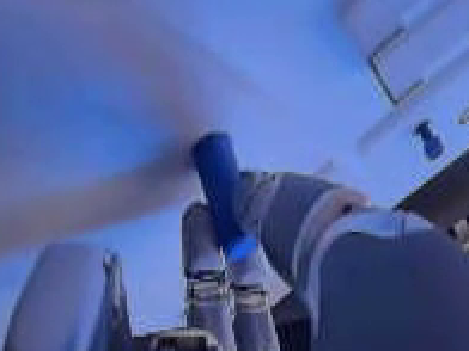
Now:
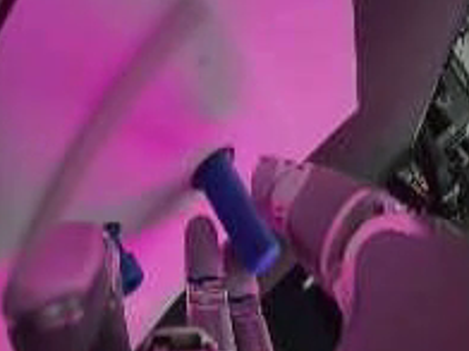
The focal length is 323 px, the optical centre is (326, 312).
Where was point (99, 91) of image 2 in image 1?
[462, 59]
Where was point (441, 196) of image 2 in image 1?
out of view
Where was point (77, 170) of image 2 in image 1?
[436, 90]
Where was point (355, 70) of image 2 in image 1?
out of view
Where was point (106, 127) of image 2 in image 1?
[454, 75]
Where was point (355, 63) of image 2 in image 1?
out of view
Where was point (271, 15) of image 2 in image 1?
out of view
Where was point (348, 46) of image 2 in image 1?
out of view
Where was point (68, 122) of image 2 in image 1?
[448, 66]
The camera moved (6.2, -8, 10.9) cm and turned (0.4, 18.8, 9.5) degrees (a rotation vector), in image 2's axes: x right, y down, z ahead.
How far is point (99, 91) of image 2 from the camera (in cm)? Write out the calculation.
Match in image 1: (462, 59)
Lens distortion: too large to triangulate
Depth ≈ 6.3 cm
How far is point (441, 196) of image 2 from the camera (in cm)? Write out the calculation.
Match in image 1: out of view, so can't triangulate
Depth ≈ 55.8 cm
